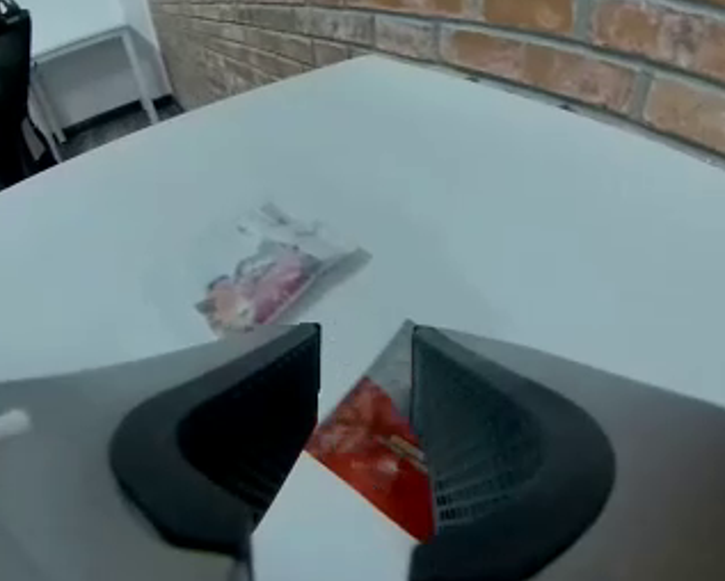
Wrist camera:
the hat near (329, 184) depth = Hat not found
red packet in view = Yes
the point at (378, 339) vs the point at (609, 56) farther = The point at (609, 56)
